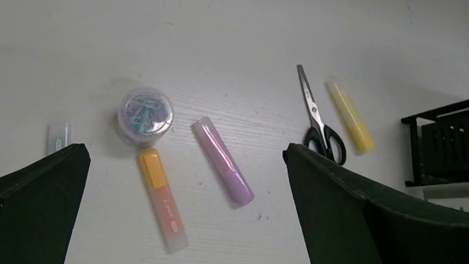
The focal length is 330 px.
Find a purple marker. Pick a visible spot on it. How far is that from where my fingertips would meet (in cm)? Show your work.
Where the fingertips would meet: at (186, 150), depth ~ 14.9 cm
Purple marker: at (208, 135), depth ~ 41.4 cm
Forward = object depth - fingertip depth = 41.4 - 14.9 = 26.5 cm
Right of the fingertips ~ 1.6 cm
Down from the fingertips ~ 1.0 cm
Distance = sqrt(forward**2 + right**2 + down**2) = sqrt(26.5**2 + 1.6**2 + 1.0**2) = 26.6 cm
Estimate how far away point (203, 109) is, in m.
0.43
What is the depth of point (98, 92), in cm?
39.5
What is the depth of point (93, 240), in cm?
35.2
